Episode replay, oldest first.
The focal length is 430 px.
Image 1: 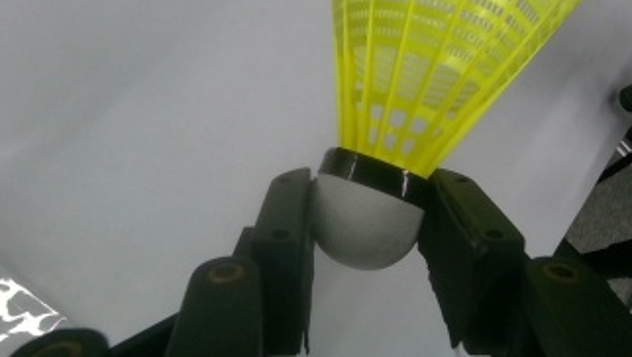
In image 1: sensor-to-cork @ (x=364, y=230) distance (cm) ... 8.9
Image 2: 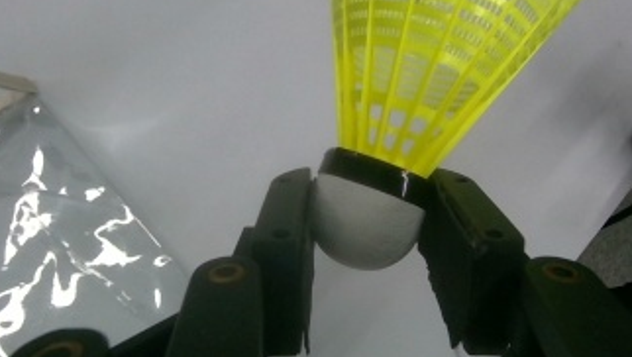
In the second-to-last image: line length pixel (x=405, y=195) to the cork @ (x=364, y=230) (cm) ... 1.1
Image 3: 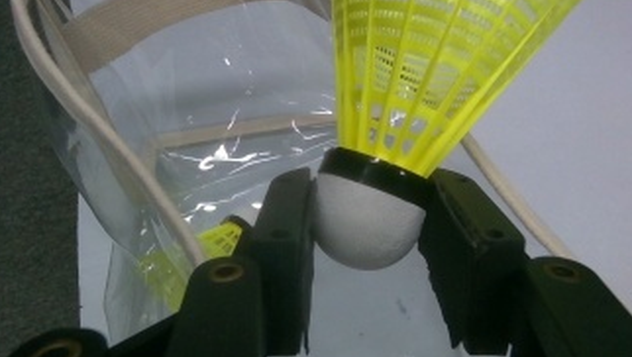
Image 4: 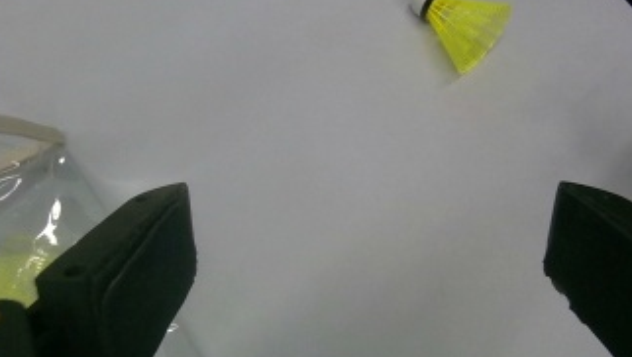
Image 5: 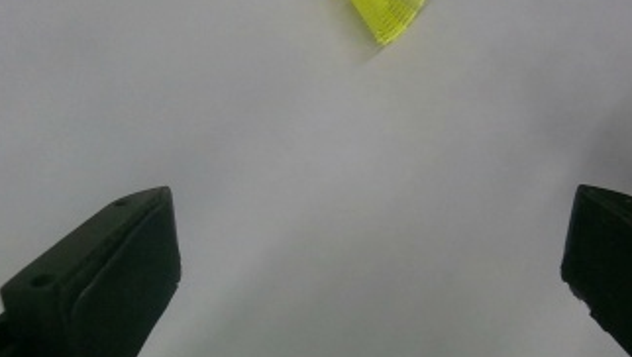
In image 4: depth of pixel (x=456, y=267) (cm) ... 31.8
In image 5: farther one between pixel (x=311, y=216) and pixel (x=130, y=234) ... pixel (x=311, y=216)
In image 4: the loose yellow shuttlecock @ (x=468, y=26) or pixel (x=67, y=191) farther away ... loose yellow shuttlecock @ (x=468, y=26)
